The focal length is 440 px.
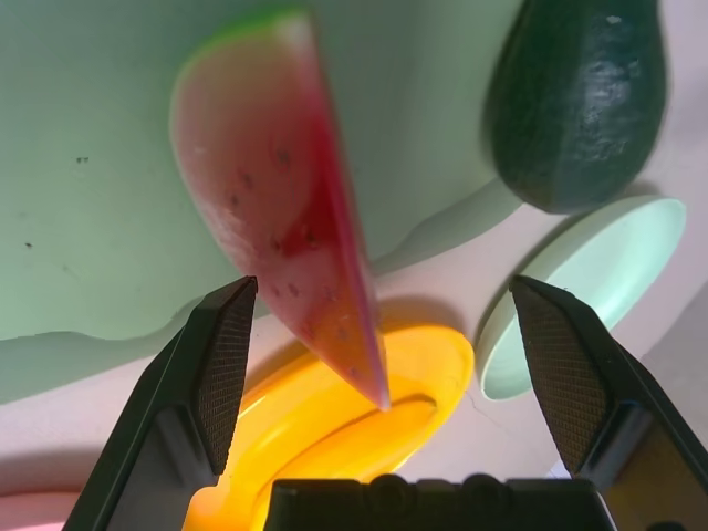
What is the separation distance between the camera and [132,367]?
155 millimetres

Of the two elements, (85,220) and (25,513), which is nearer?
(85,220)

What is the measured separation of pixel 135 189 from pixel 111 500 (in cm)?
7.9

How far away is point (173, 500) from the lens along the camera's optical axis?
3.25 inches

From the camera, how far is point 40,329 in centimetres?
12.9

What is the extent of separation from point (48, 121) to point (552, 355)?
12.6cm

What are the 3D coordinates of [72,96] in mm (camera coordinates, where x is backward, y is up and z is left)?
(-98, 38, 63)

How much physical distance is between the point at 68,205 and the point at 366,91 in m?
0.09

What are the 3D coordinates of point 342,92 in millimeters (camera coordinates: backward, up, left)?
(-128, 51, 2)

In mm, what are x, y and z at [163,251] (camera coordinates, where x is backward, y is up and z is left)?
(-132, 4, 56)

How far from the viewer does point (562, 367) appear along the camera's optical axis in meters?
0.09

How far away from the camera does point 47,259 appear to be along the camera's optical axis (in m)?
0.12

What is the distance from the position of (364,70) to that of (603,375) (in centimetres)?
9.9

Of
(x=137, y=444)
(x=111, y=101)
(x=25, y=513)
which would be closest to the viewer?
(x=137, y=444)

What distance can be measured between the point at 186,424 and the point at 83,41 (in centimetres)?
8.4

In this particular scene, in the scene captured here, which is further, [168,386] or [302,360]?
[302,360]

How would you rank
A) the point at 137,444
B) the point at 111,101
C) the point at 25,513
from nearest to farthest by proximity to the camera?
the point at 137,444 → the point at 111,101 → the point at 25,513

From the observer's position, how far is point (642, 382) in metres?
0.08

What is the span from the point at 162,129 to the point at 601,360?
113mm

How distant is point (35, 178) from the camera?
105 millimetres

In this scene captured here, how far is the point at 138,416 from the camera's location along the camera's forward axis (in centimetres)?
7.8

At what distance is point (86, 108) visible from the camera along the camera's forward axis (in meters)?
0.10

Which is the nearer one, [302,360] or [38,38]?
[38,38]
